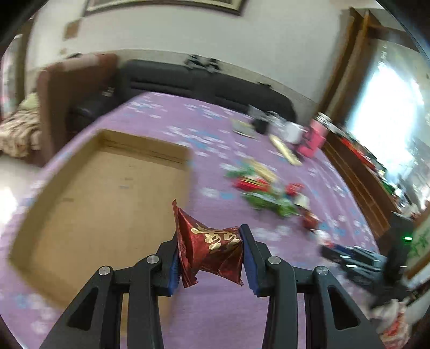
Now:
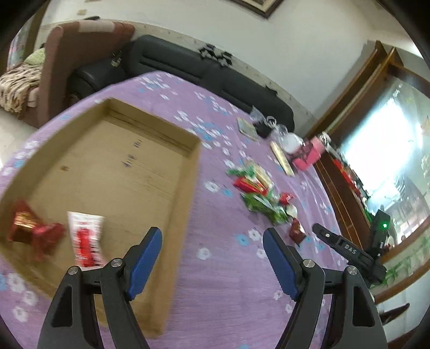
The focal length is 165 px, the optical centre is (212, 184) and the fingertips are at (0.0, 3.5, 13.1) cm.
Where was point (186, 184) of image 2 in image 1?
[182, 194]
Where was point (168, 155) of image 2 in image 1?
[163, 170]
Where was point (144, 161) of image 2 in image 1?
[140, 181]
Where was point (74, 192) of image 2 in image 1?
[80, 220]
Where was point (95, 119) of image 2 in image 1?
[91, 151]
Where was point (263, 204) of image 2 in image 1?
[264, 200]
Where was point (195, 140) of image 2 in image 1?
[187, 151]
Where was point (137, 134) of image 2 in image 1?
[131, 157]
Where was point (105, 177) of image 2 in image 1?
[106, 201]
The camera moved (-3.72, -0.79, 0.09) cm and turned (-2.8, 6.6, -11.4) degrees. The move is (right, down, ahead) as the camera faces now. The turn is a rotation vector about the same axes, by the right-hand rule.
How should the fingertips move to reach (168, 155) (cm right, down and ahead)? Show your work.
In image 1: (163, 170)
Lens distortion: small
Corrected for the turn = (163, 170) rotated by (2.8, -6.6, 11.4) degrees = (146, 149)
Shift in x = 146 - 168 = -22 px
Pixels from centre = 146 - 212 = -66 px
Depth = (focal length * move right - pixels from centre * move ahead) / shift = (165 * (-3.72) - (-66) * 0.09) / (-22) = (-613.8 - (-5.94)) / (-22) = -607.86 / (-22) = 27.6 cm
Right of the camera ~ -7.6 cm
Down from the camera ~ -5.2 cm
From the fingertips = (right, down, depth) - fingertips = (-7.6, -5.2, 27.6) - (0.0, 3.5, 13.1) = (-7.6, -8.7, 14.5) cm
Between the fingers? no
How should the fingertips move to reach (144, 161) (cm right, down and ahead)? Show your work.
In image 1: (140, 181)
Lens distortion: small
Corrected for the turn = (140, 181) rotated by (2.8, -6.6, 11.4) degrees = (119, 155)
Shift in x = 119 - 144 = -25 px
Pixels from centre = 119 - 212 = -93 px
Depth = (focal length * move right - pixels from centre * move ahead) / shift = (165 * (-3.72) - (-93) * 0.09) / (-25) = (-613.8 - (-8.37)) / (-25) = -605.43 / (-25) = 24.2 cm
Right of the camera ~ -10.6 cm
Down from the camera ~ -3.7 cm
From the fingertips = (right, down, depth) - fingertips = (-10.6, -3.7, 24.2) - (0.0, 3.5, 13.1) = (-10.6, -7.2, 11.1) cm
Between the fingers? no
